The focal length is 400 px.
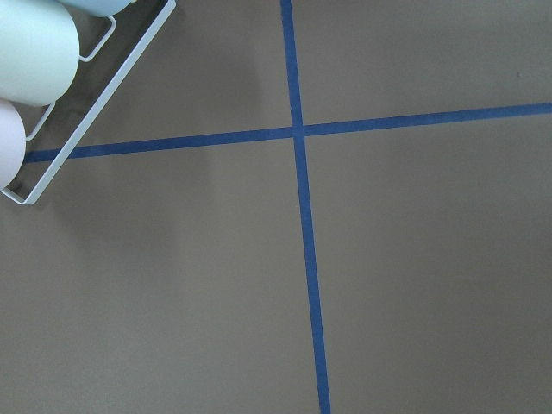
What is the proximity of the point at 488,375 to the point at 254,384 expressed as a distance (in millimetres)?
213

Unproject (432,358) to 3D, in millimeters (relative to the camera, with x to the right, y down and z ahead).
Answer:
(142, 135, 364)

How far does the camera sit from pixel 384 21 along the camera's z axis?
36.3 centimetres

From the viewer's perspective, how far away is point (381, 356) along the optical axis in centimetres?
36.4

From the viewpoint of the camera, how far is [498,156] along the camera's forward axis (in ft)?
1.196

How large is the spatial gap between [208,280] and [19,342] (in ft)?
0.591

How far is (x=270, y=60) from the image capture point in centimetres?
36.3

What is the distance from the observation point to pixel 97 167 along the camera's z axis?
362 millimetres

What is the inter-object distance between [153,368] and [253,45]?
306 mm

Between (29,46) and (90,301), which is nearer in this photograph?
(29,46)

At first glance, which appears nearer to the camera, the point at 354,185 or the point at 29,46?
the point at 29,46

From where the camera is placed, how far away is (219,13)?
36.2cm

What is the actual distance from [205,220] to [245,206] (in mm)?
38

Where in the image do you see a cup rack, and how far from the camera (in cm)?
(72, 141), 35.3 cm

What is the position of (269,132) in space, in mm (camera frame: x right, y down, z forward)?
(-6, -70, 363)

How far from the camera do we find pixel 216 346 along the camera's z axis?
363 mm

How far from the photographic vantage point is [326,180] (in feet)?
1.193
